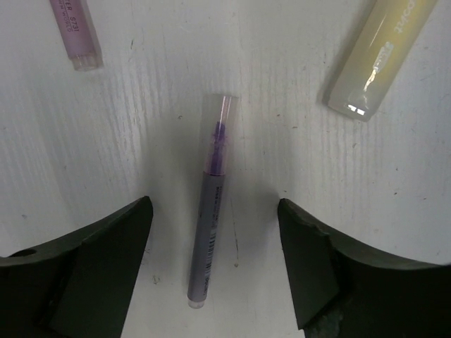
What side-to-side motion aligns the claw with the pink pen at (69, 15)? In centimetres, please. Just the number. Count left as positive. +6.4
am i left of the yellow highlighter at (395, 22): Yes
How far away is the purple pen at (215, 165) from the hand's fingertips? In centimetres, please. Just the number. 2.4
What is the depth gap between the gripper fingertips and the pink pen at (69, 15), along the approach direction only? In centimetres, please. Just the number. 4.9
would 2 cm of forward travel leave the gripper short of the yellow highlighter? Yes
